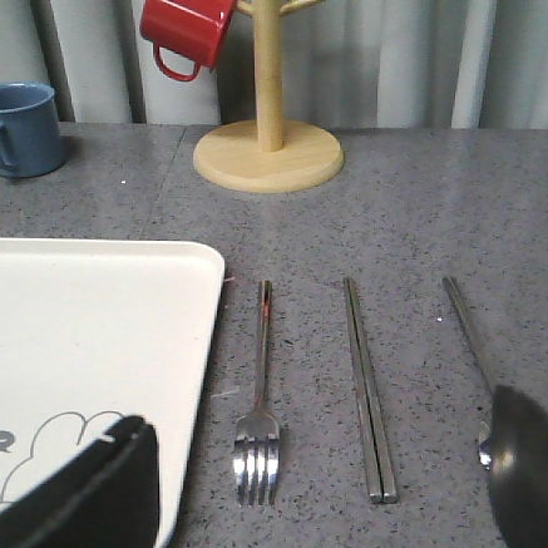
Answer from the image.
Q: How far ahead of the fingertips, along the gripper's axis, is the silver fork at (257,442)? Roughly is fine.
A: 7 in.
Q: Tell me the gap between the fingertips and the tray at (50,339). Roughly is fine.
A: 13 in.
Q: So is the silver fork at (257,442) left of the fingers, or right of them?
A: Left.
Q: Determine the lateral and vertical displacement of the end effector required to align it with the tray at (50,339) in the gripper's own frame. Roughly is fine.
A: Left: 7 in / down: 4 in.
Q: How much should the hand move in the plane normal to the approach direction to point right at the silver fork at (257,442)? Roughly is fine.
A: Left: 1 in / down: 5 in.
